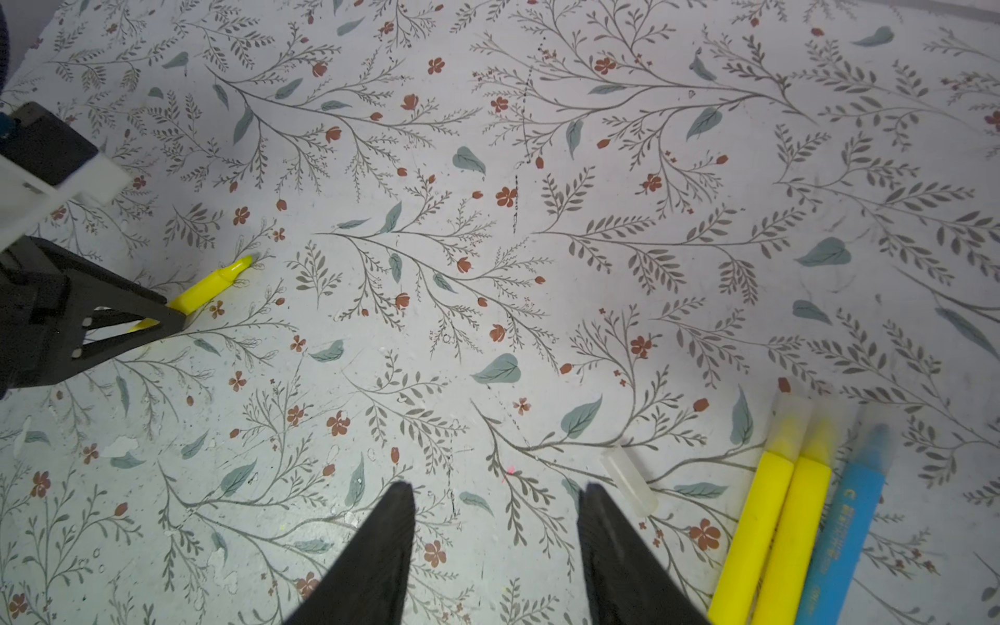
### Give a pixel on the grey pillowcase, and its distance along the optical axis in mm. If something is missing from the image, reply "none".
none

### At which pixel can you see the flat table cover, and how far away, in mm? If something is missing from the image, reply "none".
(541, 303), 252 mm

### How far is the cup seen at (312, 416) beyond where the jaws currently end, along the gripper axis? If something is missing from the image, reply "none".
none

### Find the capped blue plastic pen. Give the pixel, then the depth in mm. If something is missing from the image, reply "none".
(847, 531), 186 mm

